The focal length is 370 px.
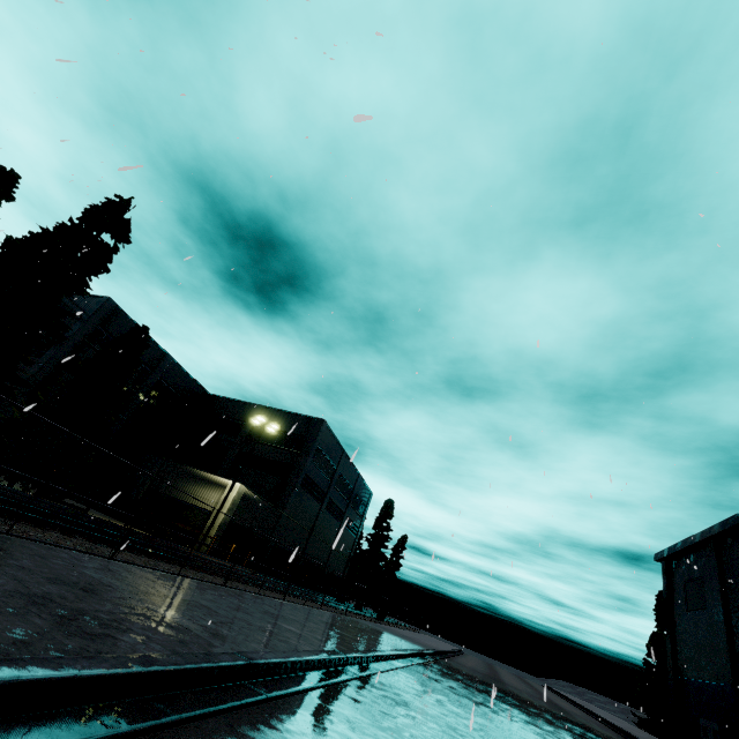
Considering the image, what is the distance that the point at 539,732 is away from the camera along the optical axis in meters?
11.1

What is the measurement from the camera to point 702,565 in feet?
109

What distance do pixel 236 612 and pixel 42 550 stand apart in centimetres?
407

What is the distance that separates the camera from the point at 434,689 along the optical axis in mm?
11008

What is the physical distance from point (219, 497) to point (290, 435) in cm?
1209

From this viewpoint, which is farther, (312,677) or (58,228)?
(58,228)

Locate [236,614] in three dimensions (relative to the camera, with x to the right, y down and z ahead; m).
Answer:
(-2.94, 5.42, 8.16)

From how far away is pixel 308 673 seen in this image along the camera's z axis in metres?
6.63

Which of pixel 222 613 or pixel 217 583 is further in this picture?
pixel 217 583

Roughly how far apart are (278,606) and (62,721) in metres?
12.1

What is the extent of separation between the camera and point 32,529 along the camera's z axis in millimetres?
8227

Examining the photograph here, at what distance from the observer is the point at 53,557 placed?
256 inches

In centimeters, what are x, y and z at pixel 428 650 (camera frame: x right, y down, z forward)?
(358, 1691, 2222)

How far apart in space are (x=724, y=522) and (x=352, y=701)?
37.3 metres

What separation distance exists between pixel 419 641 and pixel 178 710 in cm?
3219

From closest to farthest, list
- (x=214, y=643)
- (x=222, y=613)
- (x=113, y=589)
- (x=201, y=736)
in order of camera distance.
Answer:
(x=201, y=736) → (x=214, y=643) → (x=113, y=589) → (x=222, y=613)

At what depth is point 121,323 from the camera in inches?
1346

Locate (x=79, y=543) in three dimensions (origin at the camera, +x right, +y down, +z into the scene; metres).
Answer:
(-7.11, 4.25, 9.05)

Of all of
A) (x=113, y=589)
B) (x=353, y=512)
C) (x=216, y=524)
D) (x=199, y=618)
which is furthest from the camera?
(x=353, y=512)

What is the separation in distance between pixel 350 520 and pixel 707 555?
38038 mm

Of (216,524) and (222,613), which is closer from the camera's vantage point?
(222,613)

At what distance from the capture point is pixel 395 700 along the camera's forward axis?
7.68 metres

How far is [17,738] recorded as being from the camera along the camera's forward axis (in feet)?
7.48
